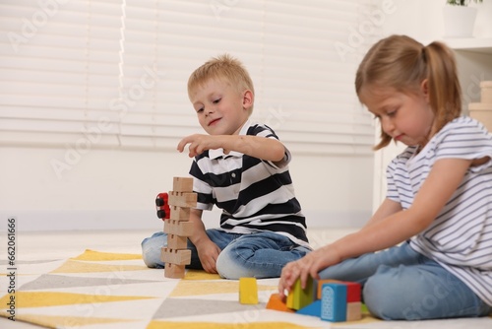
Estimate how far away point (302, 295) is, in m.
2.170
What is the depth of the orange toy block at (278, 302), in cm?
219.8
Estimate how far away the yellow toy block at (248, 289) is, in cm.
224.1
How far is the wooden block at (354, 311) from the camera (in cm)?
211.8
